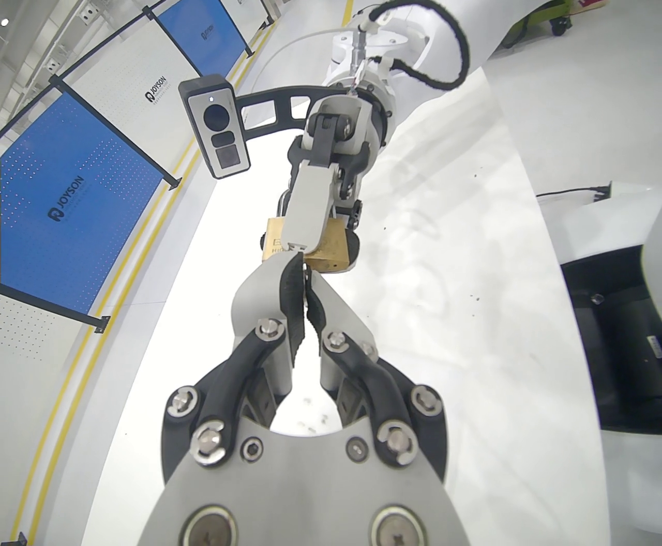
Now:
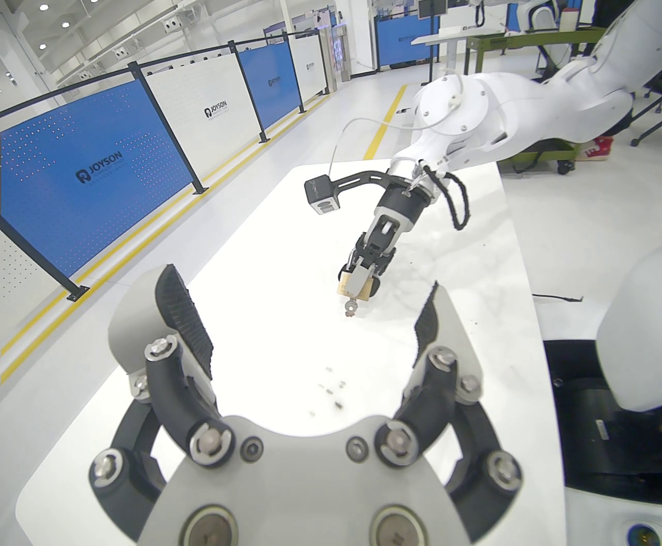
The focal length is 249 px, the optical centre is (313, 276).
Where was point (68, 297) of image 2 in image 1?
[95, 330]
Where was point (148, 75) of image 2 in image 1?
[76, 81]
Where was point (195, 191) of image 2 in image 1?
[170, 186]
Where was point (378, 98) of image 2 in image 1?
[329, 6]
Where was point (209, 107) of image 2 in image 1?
[148, 90]
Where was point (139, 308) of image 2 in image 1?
moved
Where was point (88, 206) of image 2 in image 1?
[74, 240]
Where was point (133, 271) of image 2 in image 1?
[142, 287]
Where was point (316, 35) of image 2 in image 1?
out of view
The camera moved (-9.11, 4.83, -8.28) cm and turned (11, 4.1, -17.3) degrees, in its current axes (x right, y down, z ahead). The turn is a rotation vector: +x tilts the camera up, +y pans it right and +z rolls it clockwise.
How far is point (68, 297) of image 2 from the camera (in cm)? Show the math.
In image 1: (95, 330)
Lens distortion: too large to triangulate
Depth by eye ≈ 166.1 cm
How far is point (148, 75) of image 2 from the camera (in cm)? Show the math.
In image 1: (76, 81)
Lens distortion: too large to triangulate
Depth by eye ≈ 193.2 cm
